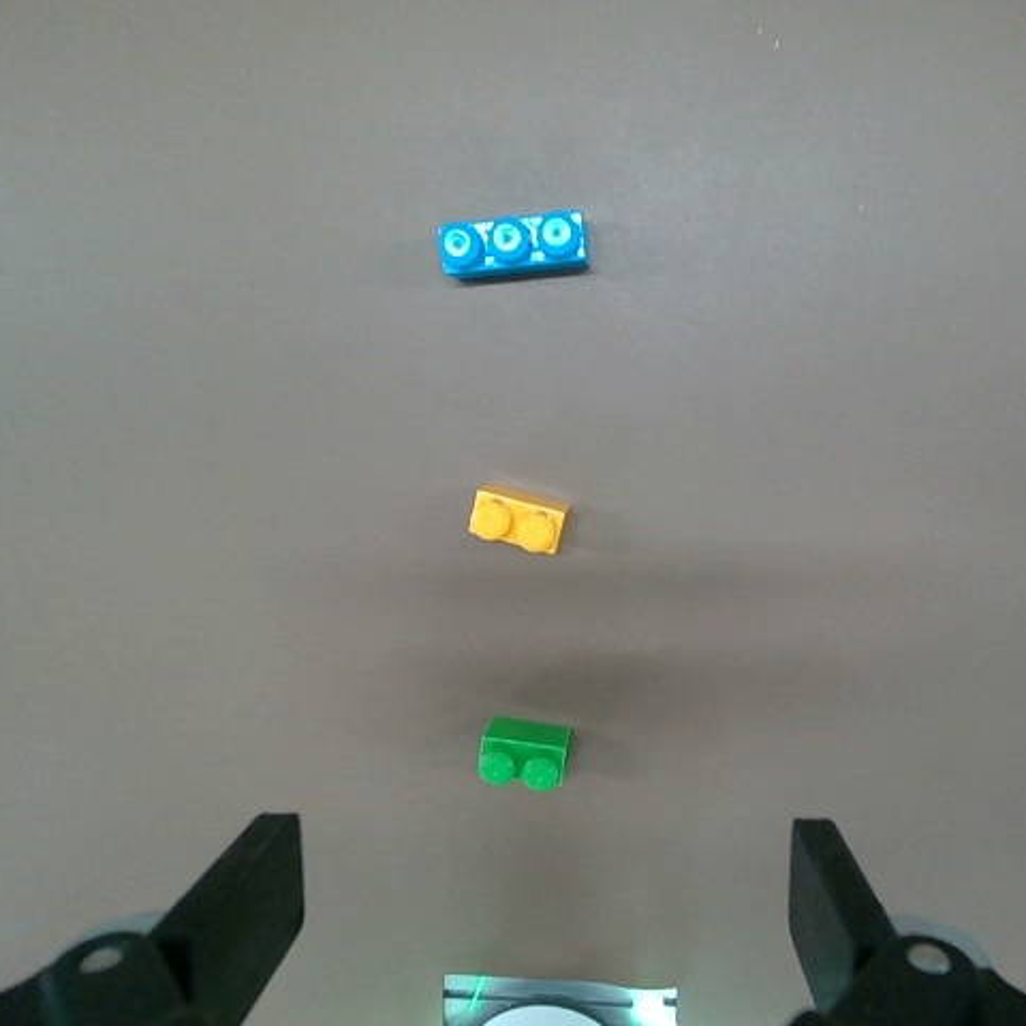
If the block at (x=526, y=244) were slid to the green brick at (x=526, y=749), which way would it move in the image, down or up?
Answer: down
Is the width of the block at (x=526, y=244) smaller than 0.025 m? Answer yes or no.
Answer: No
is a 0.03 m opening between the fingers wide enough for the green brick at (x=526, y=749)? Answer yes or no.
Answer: No
